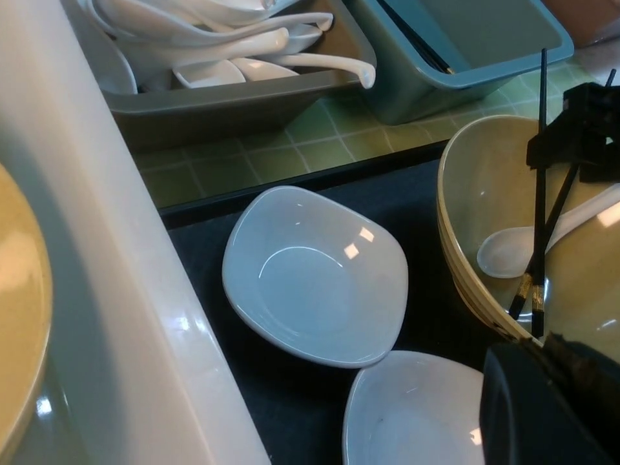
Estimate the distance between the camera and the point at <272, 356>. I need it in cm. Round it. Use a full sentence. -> From where the picture was taken, the point at <272, 356> is about 38 cm away.
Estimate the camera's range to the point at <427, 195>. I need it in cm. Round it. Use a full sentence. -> In camera coordinates, the point at <427, 195> has a depth of 51 cm.
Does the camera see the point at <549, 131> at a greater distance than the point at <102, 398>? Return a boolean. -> True
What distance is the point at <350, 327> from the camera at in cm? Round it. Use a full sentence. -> The depth of the point at <350, 327> is 40 cm.
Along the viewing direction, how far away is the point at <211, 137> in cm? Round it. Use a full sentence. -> The distance between the lens and the point at <211, 137> is 45 cm.
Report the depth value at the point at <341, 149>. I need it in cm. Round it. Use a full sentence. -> The distance between the lens and the point at <341, 149> is 52 cm.
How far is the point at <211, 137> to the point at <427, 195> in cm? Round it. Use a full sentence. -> The point at <211, 137> and the point at <427, 195> sit about 19 cm from each other.
